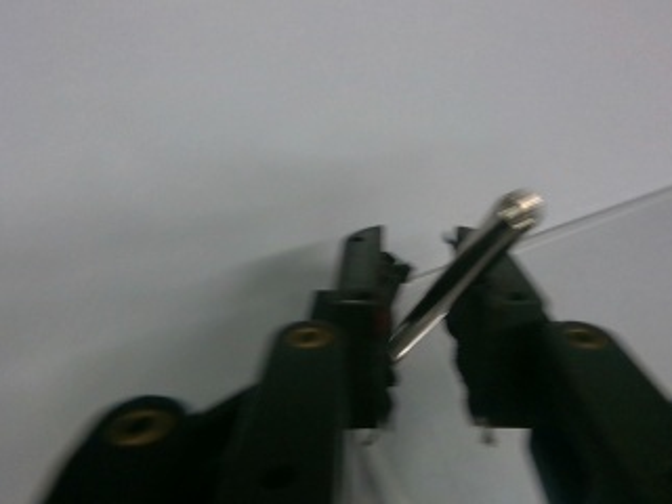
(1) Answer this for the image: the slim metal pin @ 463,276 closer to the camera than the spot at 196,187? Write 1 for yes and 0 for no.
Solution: 1
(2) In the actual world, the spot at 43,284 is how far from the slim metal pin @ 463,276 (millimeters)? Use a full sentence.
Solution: The distance of the spot at 43,284 from the slim metal pin @ 463,276 is about 96 millimeters.
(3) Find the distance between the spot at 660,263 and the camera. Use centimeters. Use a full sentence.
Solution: The distance between the lens and the spot at 660,263 is 15.1 centimeters.
